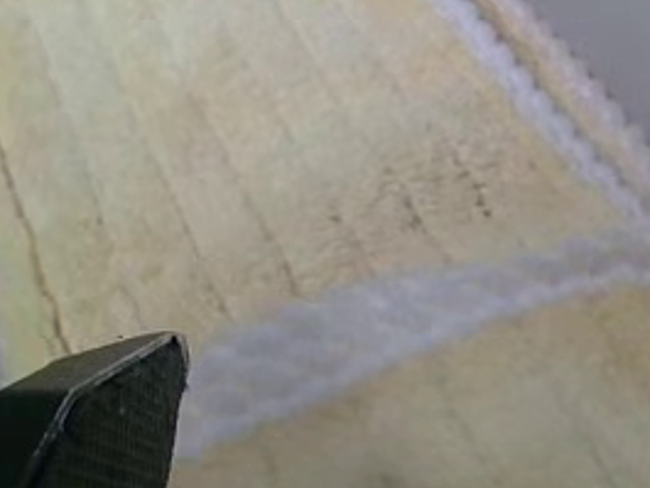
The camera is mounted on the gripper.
- From pixel (94, 187), how far is the whitish hem @ (464, 302) (millimetres)? Answer in JSON.
- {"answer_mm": 78}
- Please tell me whether the whitish hem @ (464, 302) or pixel (87, 187) is farther from the camera. Answer in JSON.
- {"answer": "pixel (87, 187)"}
- Is it the case that pixel (226, 197) is closer to the camera than pixel (614, 459)? Answer in JSON.
- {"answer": false}
- Tell me if pixel (94, 187) is beyond 90 millimeters from the camera. Answer in JSON.
- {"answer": true}
- Tell me the distance from the camera to pixel (484, 410). I need it in millimetres. Answer in JSON.
- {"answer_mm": 135}
